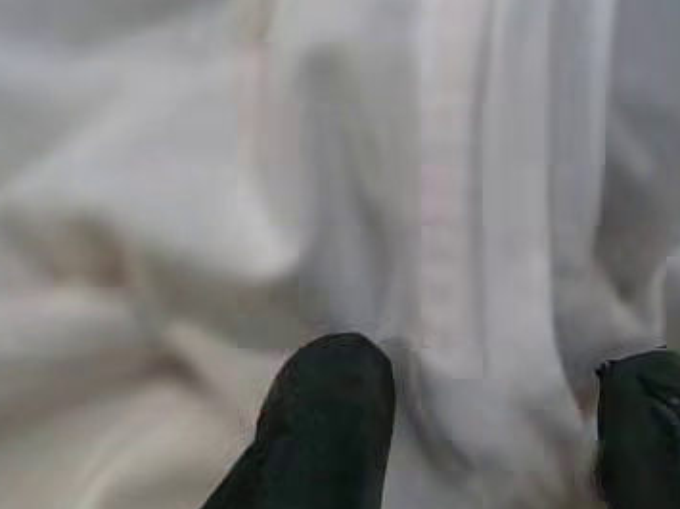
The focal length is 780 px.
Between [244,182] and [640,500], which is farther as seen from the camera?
[244,182]

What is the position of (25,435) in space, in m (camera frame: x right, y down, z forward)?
(-0.046, 0.027, 0.120)

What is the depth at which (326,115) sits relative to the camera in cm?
10.7

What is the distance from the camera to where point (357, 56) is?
108 mm

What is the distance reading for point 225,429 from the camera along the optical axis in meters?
0.12

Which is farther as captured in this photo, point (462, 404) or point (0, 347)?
point (0, 347)

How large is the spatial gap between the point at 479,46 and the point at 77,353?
7.2 centimetres

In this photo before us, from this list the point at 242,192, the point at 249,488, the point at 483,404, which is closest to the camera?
the point at 249,488

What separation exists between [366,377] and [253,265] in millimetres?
31

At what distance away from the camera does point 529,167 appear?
100 mm

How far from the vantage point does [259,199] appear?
0.11 metres

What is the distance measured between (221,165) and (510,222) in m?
0.04

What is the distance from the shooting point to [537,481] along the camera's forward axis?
0.297 feet

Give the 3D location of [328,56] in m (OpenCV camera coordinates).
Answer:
(-0.001, -0.027, 0.109)

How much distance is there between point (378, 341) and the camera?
0.326 feet

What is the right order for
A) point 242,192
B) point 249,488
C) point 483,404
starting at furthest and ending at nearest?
point 242,192 → point 483,404 → point 249,488

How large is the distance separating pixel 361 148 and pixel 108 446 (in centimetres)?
5.8

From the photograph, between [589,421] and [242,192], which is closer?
[589,421]

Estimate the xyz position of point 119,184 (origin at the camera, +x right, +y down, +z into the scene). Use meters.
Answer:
(-0.032, -0.010, 0.120)

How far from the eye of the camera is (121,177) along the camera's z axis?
12.0 centimetres

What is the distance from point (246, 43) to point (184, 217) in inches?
1.21

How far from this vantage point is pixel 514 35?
0.349 ft

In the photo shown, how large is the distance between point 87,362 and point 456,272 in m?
0.06
